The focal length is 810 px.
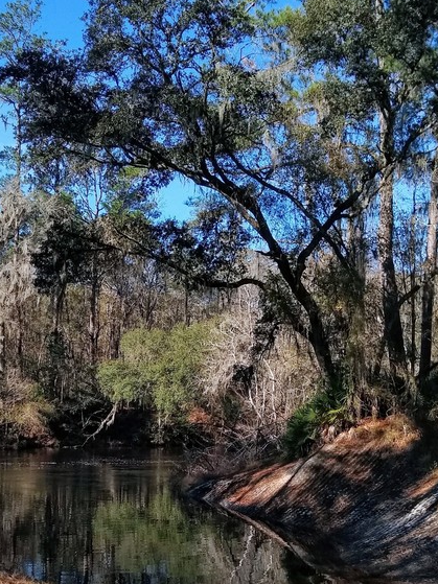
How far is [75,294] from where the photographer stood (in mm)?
59968

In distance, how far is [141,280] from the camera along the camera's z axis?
57164 millimetres

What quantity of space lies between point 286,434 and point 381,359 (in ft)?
15.9

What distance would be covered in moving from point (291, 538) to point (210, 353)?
617 inches

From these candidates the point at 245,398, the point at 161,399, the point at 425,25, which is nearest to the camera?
the point at 425,25

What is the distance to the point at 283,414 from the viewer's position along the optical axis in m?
30.4

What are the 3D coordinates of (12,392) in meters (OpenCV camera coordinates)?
(-11.35, 5.50, 44.15)

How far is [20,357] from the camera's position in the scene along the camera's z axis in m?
46.8

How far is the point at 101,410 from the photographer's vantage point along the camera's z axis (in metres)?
47.9

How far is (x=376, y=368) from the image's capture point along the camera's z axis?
2389 cm

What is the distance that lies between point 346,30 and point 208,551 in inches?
505

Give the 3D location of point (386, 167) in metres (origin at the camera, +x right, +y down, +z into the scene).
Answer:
(4.25, -3.12, 21.28)

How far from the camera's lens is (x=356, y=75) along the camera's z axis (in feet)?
65.4

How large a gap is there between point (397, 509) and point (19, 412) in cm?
2849

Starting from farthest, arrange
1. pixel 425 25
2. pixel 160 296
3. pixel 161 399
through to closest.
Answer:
pixel 160 296
pixel 161 399
pixel 425 25

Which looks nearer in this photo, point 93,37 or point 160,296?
point 93,37

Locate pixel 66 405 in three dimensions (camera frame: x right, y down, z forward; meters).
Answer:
(-8.85, 6.60, 46.64)

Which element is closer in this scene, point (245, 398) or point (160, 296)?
point (245, 398)

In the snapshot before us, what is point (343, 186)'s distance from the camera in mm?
22310

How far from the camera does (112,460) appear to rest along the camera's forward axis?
41052 millimetres

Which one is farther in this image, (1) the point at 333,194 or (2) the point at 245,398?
(2) the point at 245,398

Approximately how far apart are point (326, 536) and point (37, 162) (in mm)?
12095

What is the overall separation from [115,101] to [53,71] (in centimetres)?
159
